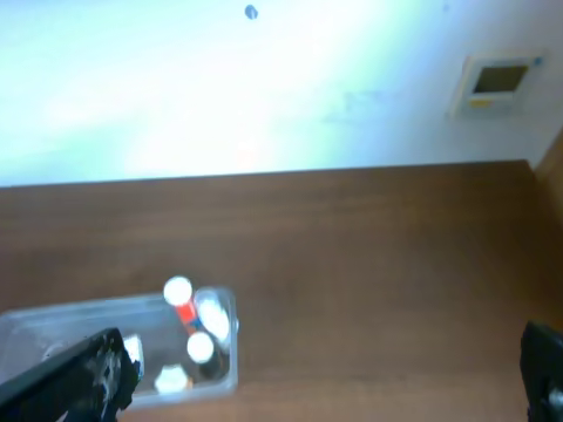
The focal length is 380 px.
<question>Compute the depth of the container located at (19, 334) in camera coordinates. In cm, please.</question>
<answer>About 55.9 centimetres.</answer>
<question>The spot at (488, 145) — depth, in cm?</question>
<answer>It's 75.4 centimetres away.</answer>
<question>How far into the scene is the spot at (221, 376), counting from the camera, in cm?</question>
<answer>Depth: 56.2 centimetres.</answer>
